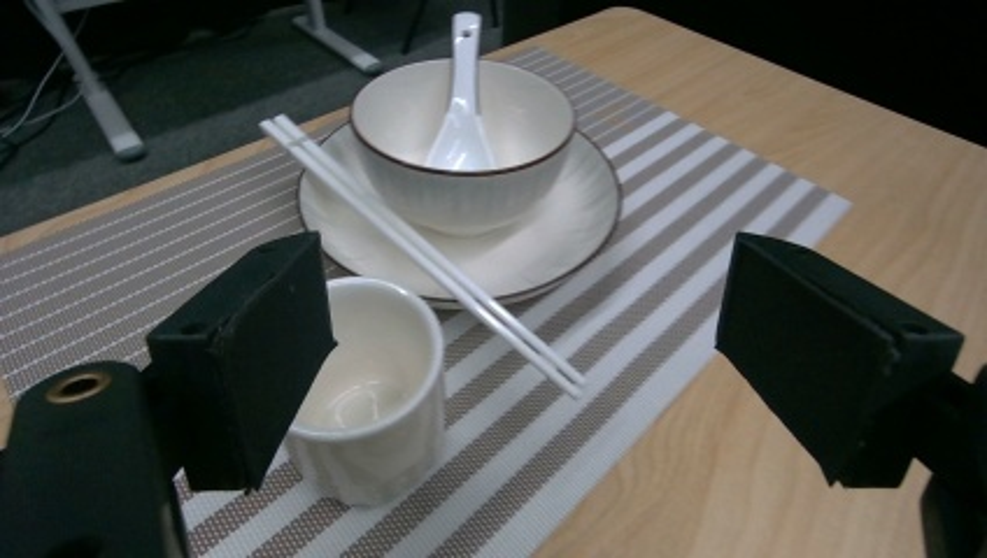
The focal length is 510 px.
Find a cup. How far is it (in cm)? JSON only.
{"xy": [364, 435], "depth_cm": 15.2}
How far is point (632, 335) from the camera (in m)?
0.261
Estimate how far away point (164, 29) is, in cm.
181.6
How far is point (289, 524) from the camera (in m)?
0.195
